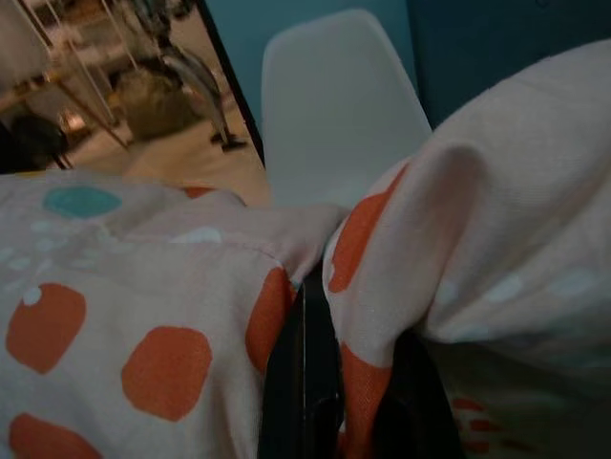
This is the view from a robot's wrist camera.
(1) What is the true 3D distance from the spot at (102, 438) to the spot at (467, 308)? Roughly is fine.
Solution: 80 mm
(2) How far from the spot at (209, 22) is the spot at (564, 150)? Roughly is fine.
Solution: 881 mm
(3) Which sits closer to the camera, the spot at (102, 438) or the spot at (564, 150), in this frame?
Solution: the spot at (564, 150)
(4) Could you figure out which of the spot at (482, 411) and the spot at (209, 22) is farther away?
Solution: the spot at (209, 22)
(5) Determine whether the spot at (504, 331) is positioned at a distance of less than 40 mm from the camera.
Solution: no
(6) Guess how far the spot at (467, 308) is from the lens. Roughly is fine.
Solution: 67 mm
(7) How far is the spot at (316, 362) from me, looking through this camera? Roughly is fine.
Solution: 69 mm
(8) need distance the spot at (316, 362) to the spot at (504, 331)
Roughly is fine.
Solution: 32 mm
